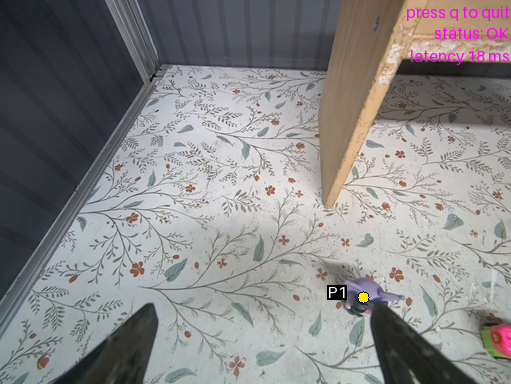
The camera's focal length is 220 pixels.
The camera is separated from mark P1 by 0.21m.
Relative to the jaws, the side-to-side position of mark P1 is 0.10m right.
